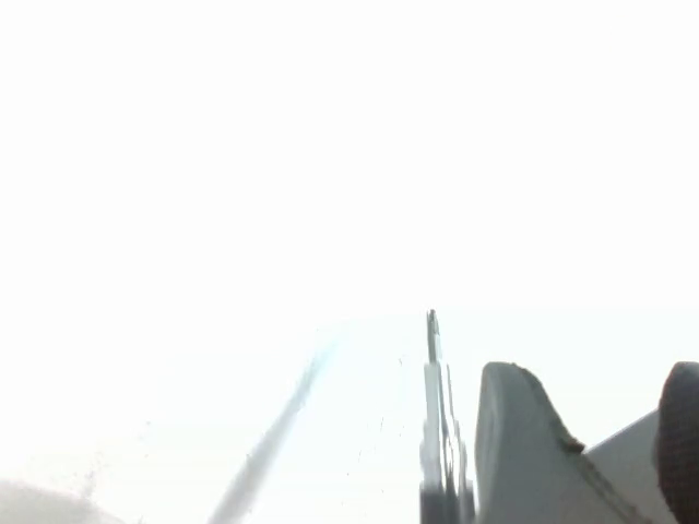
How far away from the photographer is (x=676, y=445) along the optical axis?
107 millimetres

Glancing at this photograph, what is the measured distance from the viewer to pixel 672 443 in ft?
0.358

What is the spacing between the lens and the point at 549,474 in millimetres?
80

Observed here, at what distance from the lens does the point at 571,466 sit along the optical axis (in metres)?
0.082
